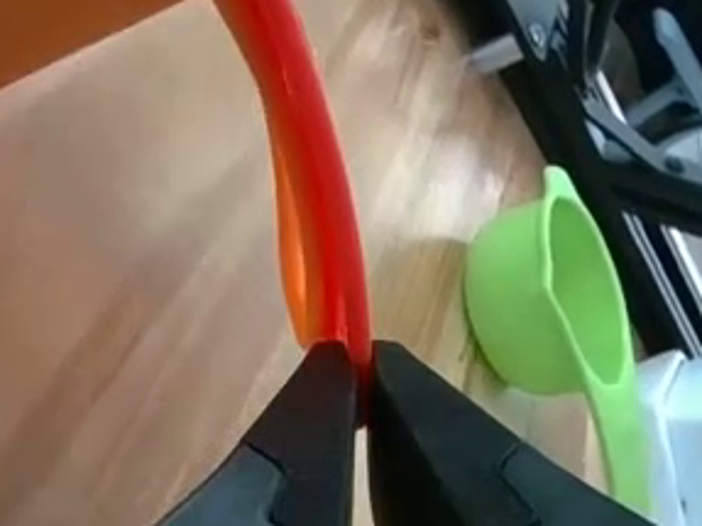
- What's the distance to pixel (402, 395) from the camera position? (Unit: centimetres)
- About 8.8 centimetres from the camera.
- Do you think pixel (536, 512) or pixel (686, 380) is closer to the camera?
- Pixel (536, 512) is closest.
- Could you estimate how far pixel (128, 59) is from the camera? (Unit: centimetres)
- Roughly 15.5 centimetres from the viewpoint.
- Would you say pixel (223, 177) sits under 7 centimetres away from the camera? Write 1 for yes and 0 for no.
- 0
